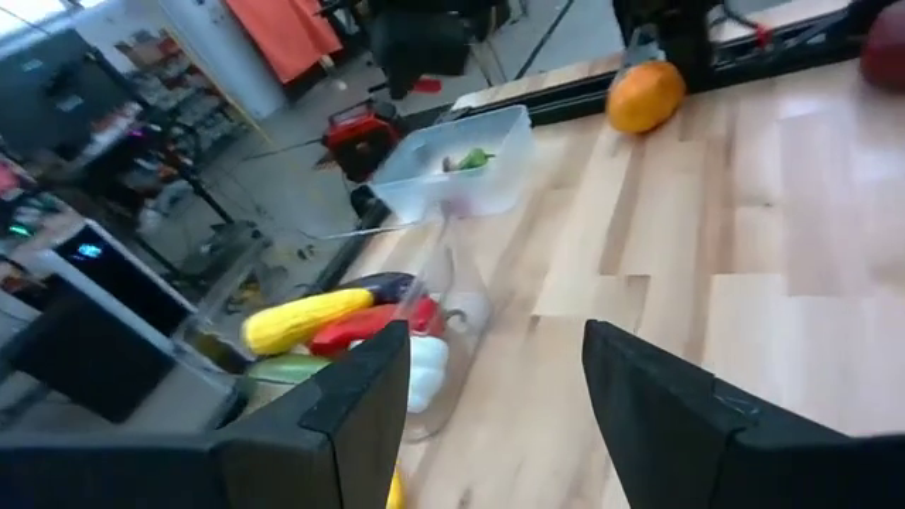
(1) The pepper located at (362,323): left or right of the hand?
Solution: left
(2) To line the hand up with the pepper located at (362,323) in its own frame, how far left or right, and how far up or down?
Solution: 9.2 cm left; 13.2 cm down
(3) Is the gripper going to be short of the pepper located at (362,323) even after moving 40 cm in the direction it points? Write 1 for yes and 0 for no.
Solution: 0
